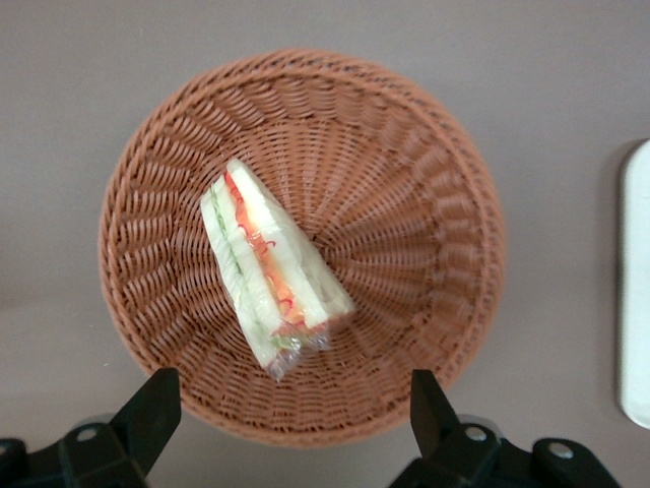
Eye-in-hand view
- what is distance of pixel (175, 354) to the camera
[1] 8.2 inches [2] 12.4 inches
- 2
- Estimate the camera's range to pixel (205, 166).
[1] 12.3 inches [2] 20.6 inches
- 1
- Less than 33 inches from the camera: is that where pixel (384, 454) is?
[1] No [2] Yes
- 2
